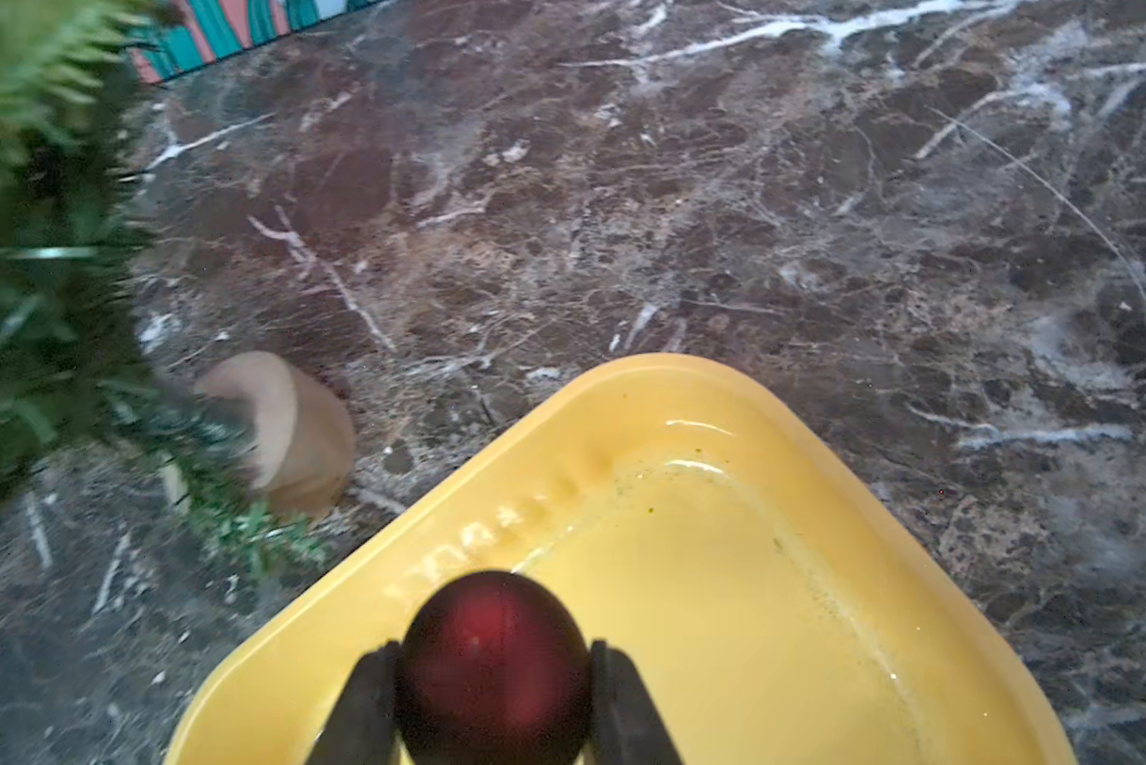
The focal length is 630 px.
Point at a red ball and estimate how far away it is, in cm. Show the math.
Position in the image: (491, 686)
Opposite edges: (406, 747), (589, 663)
Apparent span = √((589 − 406)² + (747 − 663)²) = 201 px
Actual span ≈ 2.5 cm
Distance from the camera = focal length × actual span / apparent span = 630 × 2.5 / 201 = 7.8 cm
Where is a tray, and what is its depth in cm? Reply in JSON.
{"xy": [862, 709], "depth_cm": 19.8}
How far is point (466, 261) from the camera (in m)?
0.345
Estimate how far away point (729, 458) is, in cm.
23.4
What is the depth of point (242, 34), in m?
0.538
